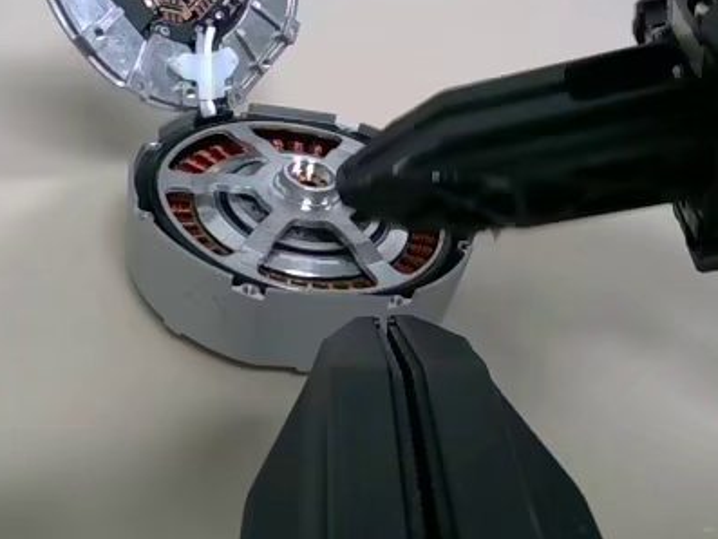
Input: Camera distance of the spoked rotor near (x=292, y=192)? Use centimetres. No need to be exact. Digits only.
Output: 19
Input: Range to the point at (x=557, y=219)? Use centimetres. No need to be exact. Digits only.
Output: 15
Input: So which is further, the point at (x=693, y=66) or the point at (x=84, y=288)?
Output: point at (x=84, y=288)
